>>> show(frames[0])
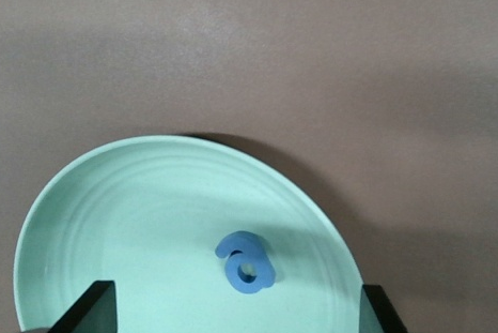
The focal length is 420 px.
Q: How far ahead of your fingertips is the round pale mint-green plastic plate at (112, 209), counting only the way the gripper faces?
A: 3.0 inches forward.
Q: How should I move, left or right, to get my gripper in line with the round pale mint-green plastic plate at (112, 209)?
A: Confirmed: left.
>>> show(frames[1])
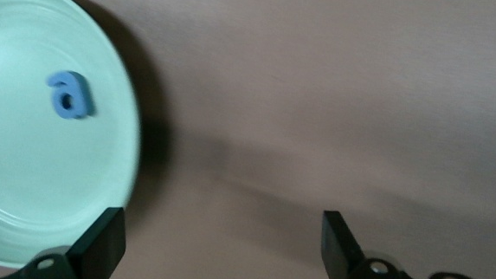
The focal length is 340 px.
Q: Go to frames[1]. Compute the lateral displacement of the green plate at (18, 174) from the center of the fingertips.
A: 6.4 inches left or so.
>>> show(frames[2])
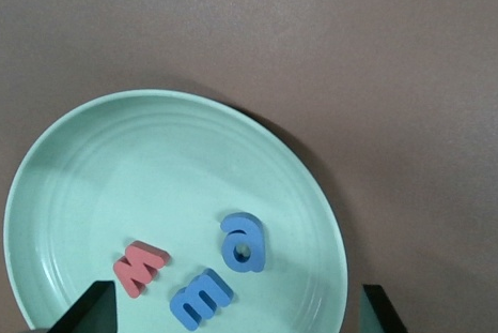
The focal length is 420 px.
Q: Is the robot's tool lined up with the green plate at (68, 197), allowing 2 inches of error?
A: nope
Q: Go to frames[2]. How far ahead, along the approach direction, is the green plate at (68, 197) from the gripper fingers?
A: 3.6 inches or so.
